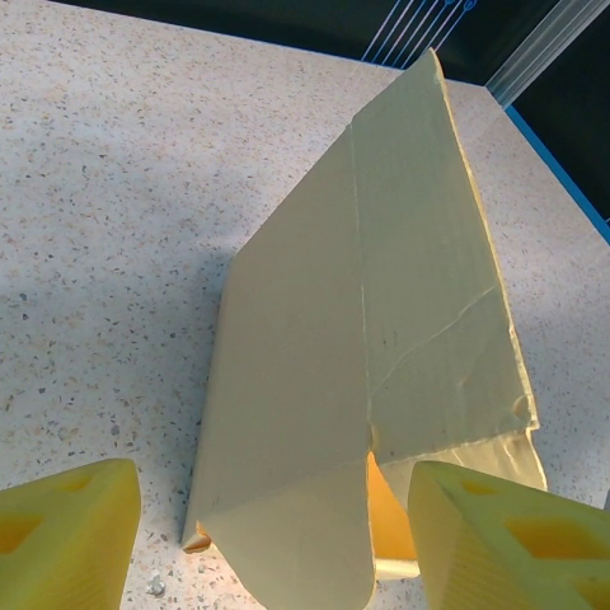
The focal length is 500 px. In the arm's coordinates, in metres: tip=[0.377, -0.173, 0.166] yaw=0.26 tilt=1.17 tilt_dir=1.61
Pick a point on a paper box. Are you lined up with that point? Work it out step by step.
Paper box: at (369, 345)
Where the gripper would land if lowered straight down: (110, 585)
Error right in the picture ≈ 0.040 m
Error up in the picture ≈ 0.052 m
Picture right, in the arm's axes = (cos(yaw), sin(yaw)) = (cos(0.26), sin(0.26)) = (0.966, 0.257)
Picture up, in the arm's axes = (-sin(yaw), cos(yaw)) = (-0.257, 0.966)
Move = error right · picture right + error up · picture up = 0.040 · (0.966, 0.257) + 0.052 · (-0.257, 0.966) = (0.025, 0.061) m
Target = tip + move = (0.377, -0.173) + (0.025, 0.061) = (0.402, -0.112) m
Length of the move = √(0.025² + 0.061²) = 0.066 m
Lined up (within 0.02 m)? 0.066 ≥ 0.02, so no
